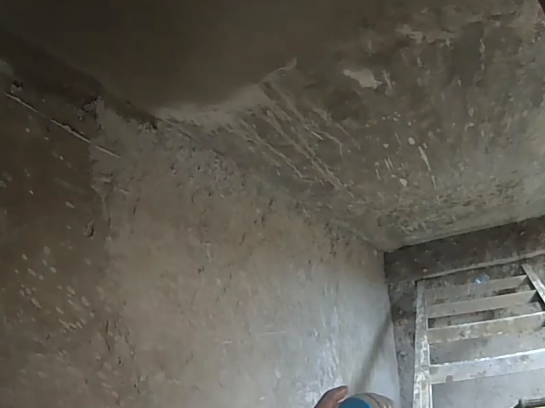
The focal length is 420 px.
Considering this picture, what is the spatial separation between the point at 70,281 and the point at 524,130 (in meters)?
0.91

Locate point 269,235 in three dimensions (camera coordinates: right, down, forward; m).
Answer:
(-0.008, 0.069, 0.940)

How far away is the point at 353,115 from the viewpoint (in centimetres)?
71.3

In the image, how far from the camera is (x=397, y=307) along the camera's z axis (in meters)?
2.03

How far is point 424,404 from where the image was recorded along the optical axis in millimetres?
741

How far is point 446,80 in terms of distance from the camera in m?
0.61

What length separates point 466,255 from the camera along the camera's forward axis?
76.74 inches

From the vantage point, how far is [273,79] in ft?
1.91

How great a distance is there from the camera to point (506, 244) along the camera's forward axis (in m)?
1.88

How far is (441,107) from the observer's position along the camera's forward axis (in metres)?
0.70

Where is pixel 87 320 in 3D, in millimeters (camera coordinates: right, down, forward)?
(-222, 128, 446)

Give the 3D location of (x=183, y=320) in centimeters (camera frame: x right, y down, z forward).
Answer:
(-14.0, 17.1, 61.6)

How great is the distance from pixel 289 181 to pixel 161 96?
46.9 centimetres

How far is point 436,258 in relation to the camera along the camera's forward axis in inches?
80.03
